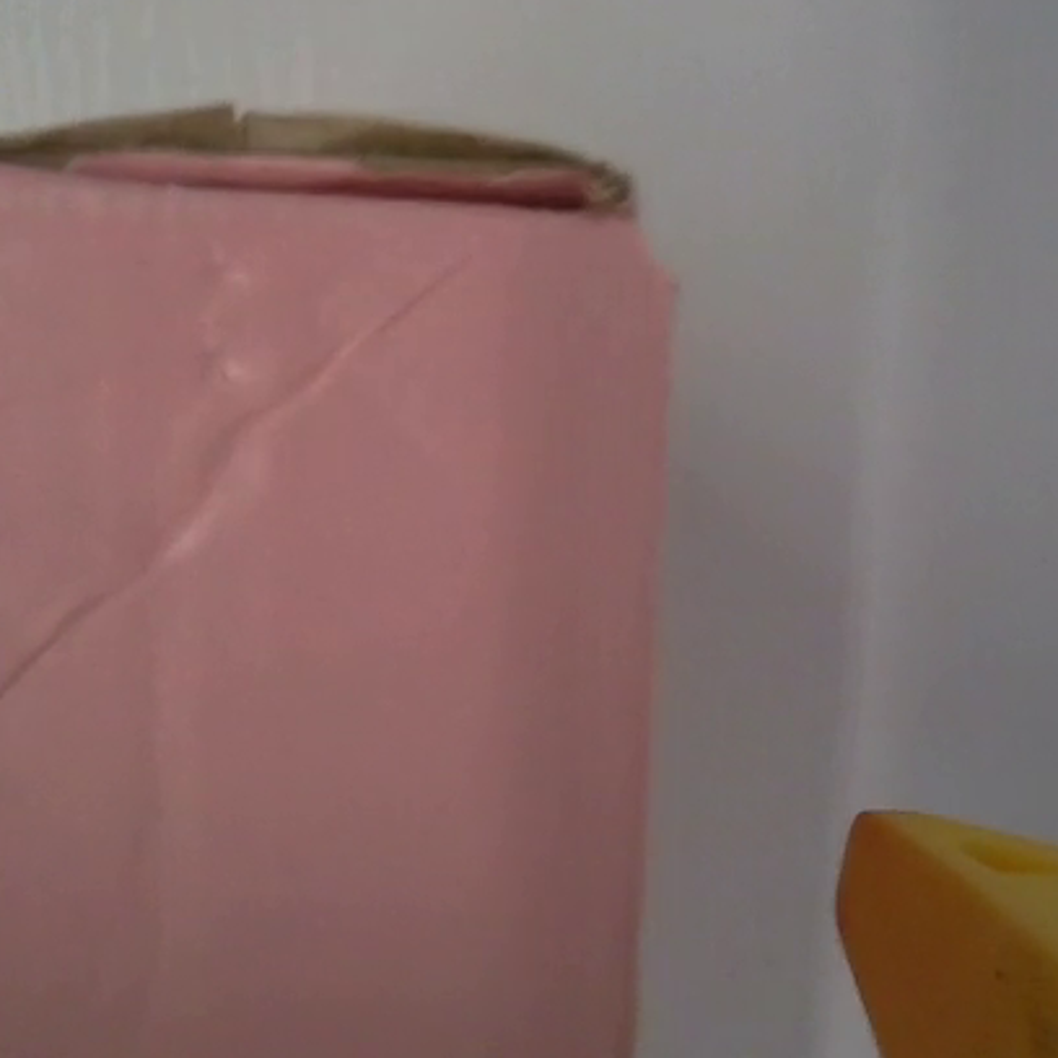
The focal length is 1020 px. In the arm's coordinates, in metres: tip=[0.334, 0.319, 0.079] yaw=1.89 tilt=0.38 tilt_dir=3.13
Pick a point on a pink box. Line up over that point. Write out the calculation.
Pink box: pixel (364, 704)
Where the gripper would land: (395, 865)
Offset right in the image ≈ -0.005 m
Offset up in the image ≈ 0.024 m
Image right, in the arm's axes = (cos(yaw), sin(yaw)) = (cos(1.89), sin(1.89)) = (-0.314, 0.949)
Image up, in the arm's axes = (-sin(yaw), cos(yaw)) = (-0.949, -0.314)
Move = offset right × image right + offset up × image up = -0.005 × (-0.314, 0.949) + 0.024 × (-0.949, -0.314) = (-0.021, -0.012) m
Target = tip + move = (0.334, 0.319) + (-0.021, -0.012) = (0.313, 0.307) m
Distance to move = √((-0.021)² + (-0.012)²) = 0.024 m
Lined up to begin with (within 0.02 m)? 0.024 ≥ 0.02, so no
